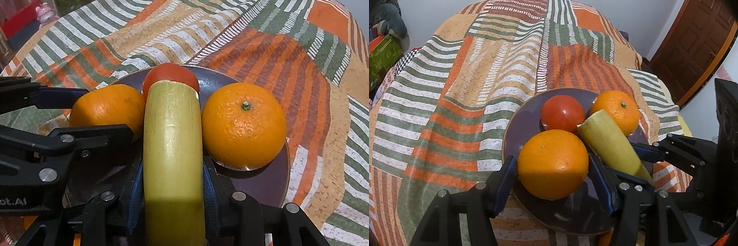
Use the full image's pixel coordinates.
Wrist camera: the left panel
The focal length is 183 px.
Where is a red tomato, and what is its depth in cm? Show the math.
Position in the image: (171, 73)
Edges: (143, 81), (195, 76)
Span in pixels = √((195 − 143)² + (81 − 76)²) = 52 px
Physical span ≈ 4.4 cm
Distance from the camera = focal length × physical span / span in pixels = 183 × 4.4 / 52 = 15.5 cm
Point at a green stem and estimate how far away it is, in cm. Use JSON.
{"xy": [246, 106], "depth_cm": 11.0}
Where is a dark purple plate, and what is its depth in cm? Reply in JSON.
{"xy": [265, 182], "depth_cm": 12.0}
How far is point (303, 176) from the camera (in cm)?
11.7
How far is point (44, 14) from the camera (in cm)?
61.0
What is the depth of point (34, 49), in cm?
25.9
